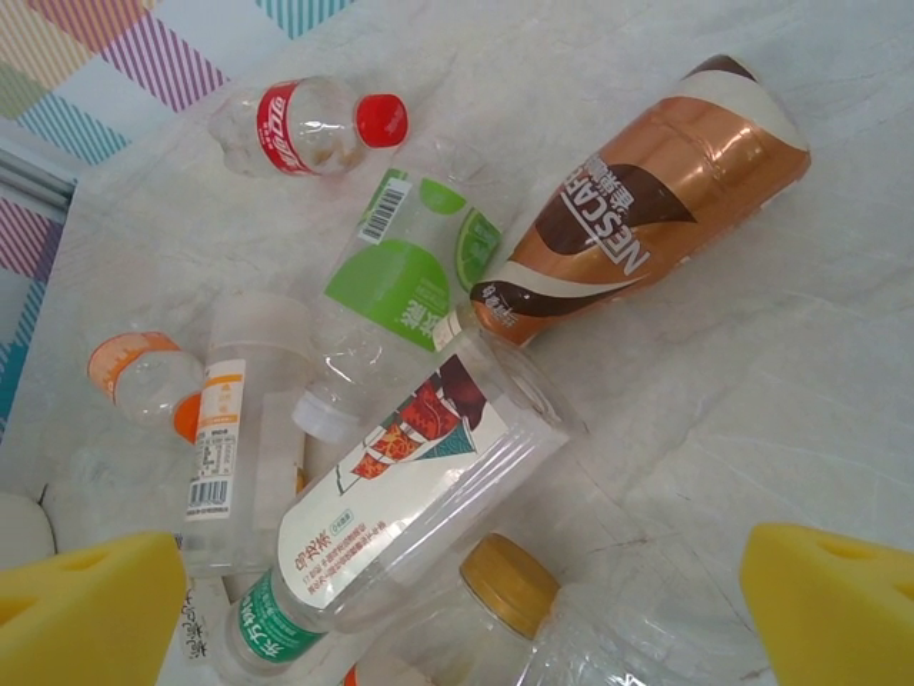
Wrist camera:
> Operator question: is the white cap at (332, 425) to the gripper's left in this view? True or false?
True.
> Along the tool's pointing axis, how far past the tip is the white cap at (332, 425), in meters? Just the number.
0.165
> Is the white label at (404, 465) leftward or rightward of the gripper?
left
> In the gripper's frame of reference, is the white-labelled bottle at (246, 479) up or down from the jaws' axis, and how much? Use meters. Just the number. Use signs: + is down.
0.115
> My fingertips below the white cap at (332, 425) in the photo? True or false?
True.
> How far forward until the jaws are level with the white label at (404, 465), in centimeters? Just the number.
10.2
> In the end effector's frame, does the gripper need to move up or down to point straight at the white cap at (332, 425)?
down
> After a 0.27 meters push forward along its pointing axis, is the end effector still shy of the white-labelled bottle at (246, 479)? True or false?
False.
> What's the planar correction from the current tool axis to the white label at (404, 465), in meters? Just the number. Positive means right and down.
-0.019, 0.062
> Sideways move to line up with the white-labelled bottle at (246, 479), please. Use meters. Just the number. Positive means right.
-0.106
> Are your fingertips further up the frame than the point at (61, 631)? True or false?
True.
